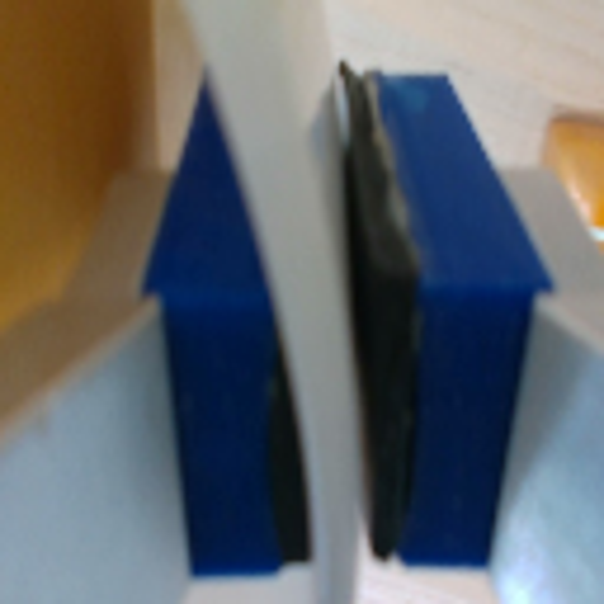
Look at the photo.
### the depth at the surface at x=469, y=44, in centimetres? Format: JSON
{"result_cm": 26.9}

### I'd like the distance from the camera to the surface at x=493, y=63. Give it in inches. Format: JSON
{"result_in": 10.6}

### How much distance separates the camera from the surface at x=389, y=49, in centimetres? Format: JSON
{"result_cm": 27.0}

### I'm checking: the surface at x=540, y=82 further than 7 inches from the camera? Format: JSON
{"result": true}

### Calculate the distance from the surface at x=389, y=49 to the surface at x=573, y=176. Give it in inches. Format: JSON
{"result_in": 3.9}

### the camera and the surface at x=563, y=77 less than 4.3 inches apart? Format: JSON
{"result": false}

